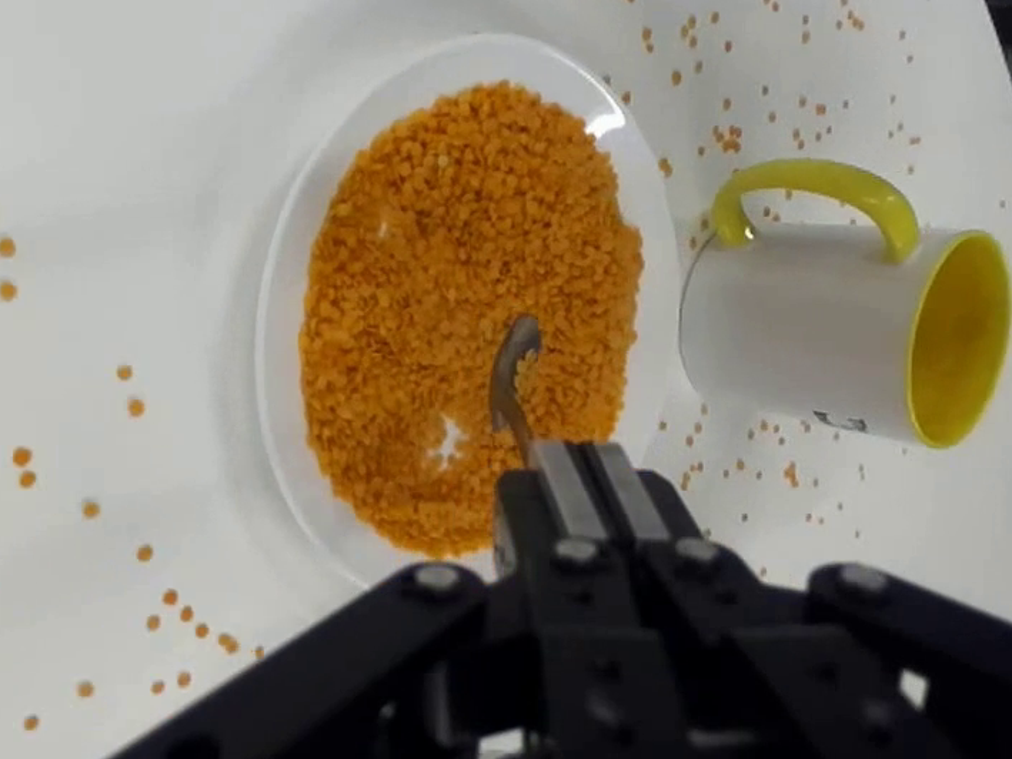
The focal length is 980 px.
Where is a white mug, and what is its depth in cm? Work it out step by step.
Position in the image: (841, 325)
Edges: (820, 420), (880, 178)
Size in pixels = sqrt((880 - 820)^2 + (420 - 178)^2) = 249 px
True size: about 9.3 cm
Depth = focal length * true size / size in pixels = 980 * 9.3 / 249 = 36.6 cm
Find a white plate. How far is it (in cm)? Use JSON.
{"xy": [487, 57], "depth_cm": 30.4}
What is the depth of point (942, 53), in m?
0.514
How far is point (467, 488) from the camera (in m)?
0.336
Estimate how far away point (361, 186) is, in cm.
29.0
